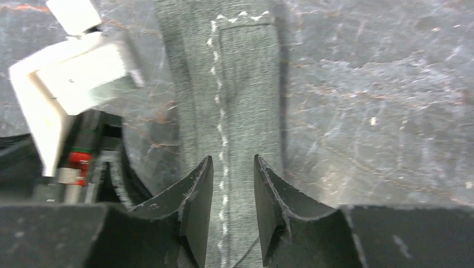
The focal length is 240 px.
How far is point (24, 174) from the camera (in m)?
0.131
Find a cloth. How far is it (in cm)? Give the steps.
Pixel: (221, 38)
Opposite edges: (181, 138), (279, 122)
Span in the image = √((279 − 181)² + (138 − 122)²) = 99 px
Actual span ≈ 7.7 cm
Depth = focal length × actual span ÷ span in the image = 240 × 7.7 ÷ 99 = 18.7 cm
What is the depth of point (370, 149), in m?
0.179
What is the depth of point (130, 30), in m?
0.237
